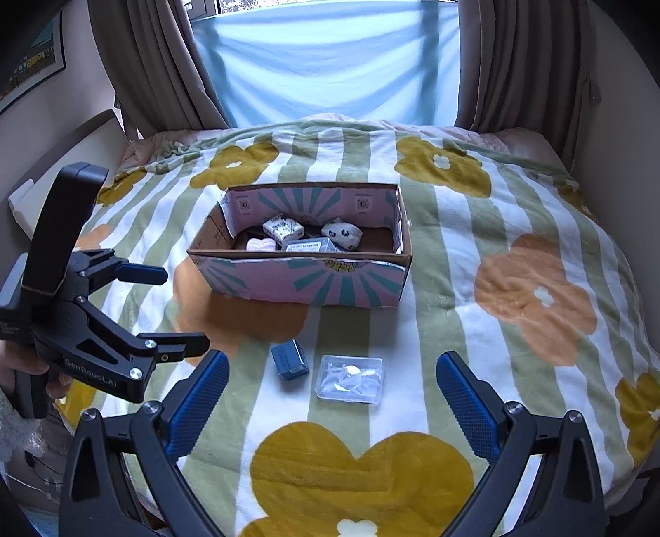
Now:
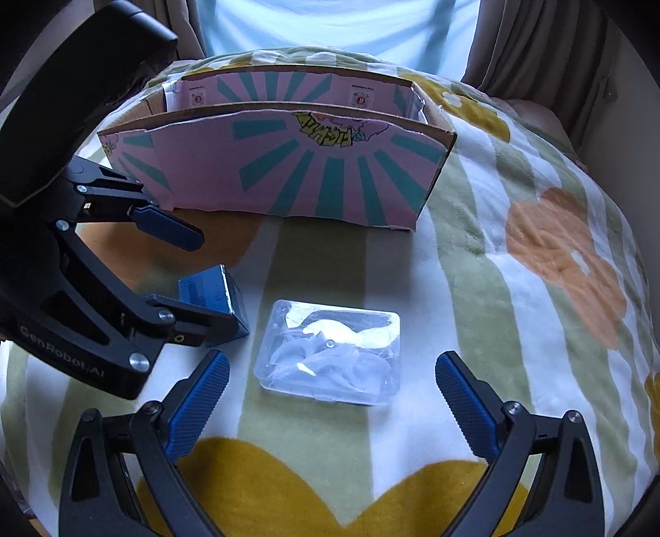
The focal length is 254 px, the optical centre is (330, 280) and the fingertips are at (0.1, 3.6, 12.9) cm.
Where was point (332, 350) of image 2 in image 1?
[350, 378]
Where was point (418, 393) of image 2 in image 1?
[396, 396]
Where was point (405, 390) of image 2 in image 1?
[388, 395]
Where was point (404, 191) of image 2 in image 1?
[389, 287]
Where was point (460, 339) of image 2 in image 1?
[423, 368]
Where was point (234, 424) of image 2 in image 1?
[305, 414]
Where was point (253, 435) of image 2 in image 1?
[314, 419]
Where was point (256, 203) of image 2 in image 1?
[304, 298]
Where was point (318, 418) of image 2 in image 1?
[345, 409]
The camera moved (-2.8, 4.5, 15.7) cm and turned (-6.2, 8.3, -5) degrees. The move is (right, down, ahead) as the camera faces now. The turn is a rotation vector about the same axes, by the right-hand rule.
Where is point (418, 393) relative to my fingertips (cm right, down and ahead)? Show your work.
Match in image 1: (396, 396)
Lens distortion: significant, but it mostly cancels in the depth
With the camera's turn undone = (396, 396) rotated by (6.2, -8.3, 5) degrees = (348, 365)
Shift in x = 348 - 418 = -70 px
Pixels from centre = 348 - 330 = 18 px
Depth = (focal length · move right - pixels from centre · move ahead) / shift = (254 · (-2.8) - 18 · 15.7) / (-70) = (-711.2 - 282.6) / (-70) = -993.8 / (-70) = 14.2 cm
Right of the camera ≈ 5.6 cm
Down from the camera ≈ 7.1 cm
Offset = (right, down, depth) - fingertips = (5.6, 7.1, 14.2) - (0.1, 3.6, 12.9) = (5.5, 3.5, 1.3) cm
Between the fingers? no
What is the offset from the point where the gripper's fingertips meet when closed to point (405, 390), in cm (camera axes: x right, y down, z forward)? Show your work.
Match in image 1: (388, 395)
Lens distortion: significant, but it mostly cancels in the depth
With the camera's turn undone = (388, 395) rotated by (6.2, -8.3, 5) degrees = (340, 364)
Shift in x = 340 - 405 = -65 px
Pixels from centre = 340 - 330 = 10 px
Depth = (focal length · move right - pixels from centre · move ahead) / shift = (254 · (-2.8) - 10 · 15.7) / (-65) = (-711.2 - 157) / (-65) = -868.2 / (-65) = 13.4 cm
Right of the camera ≈ 4.4 cm
Down from the camera ≈ 6.4 cm
Offset = (right, down, depth) - fingertips = (4.4, 6.4, 13.4) - (0.1, 3.6, 12.9) = (4.3, 2.8, 0.5) cm
Between the fingers? no
